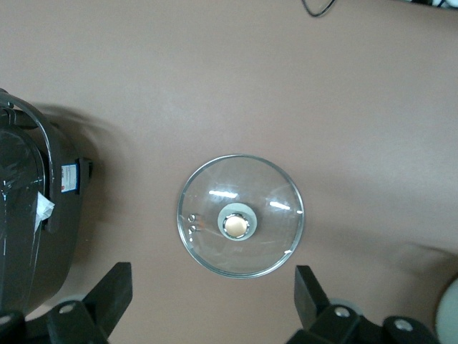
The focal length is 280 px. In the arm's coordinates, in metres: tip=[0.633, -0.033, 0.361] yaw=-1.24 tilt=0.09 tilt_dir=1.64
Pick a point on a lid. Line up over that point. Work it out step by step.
Lid: at (240, 207)
Going straight down, the gripper lands at: (243, 195)
Offset right in the picture ≈ -0.004 m
Offset up in the picture ≈ -0.017 m
Picture right, in the arm's axes = (cos(yaw), sin(yaw)) = (cos(-1.24), sin(-1.24)) = (0.325, -0.946)
Picture up, in the arm's axes = (-sin(yaw), cos(yaw)) = (0.946, 0.325)
Move = offset right × picture right + offset up × picture up = -0.004 × (0.325, -0.946) + (-0.017) × (0.946, 0.325) = (-0.017, -0.002) m
New position = tip + move = (0.633, -0.033) + (-0.017, -0.002) = (0.616, -0.035) m
Distance to move = √((-0.017)² + (-0.002)²) = 0.017 m
Lined up before the move (within 0.02 m)? 0.017 < 0.02, so yes
